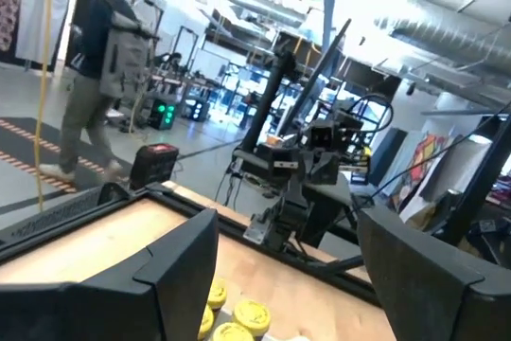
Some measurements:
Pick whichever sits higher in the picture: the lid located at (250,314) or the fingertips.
The fingertips are higher in the picture.
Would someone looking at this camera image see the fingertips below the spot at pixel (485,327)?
No.
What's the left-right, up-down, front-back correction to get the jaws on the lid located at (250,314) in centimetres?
The gripper-frame move from the fingertips to the lid located at (250,314) is 2.1 cm left, 23.9 cm down and 20.2 cm forward.
